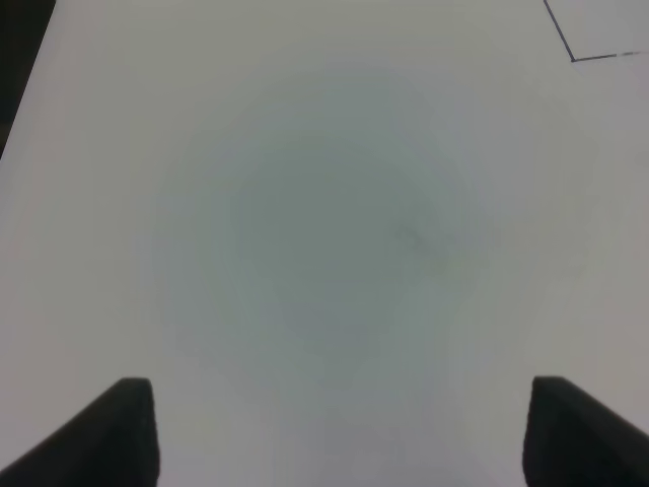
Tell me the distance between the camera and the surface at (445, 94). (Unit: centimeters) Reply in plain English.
The surface at (445, 94) sits about 49.3 cm away.
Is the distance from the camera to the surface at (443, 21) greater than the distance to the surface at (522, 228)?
Yes
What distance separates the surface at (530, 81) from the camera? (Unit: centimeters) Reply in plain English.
49.4 cm.
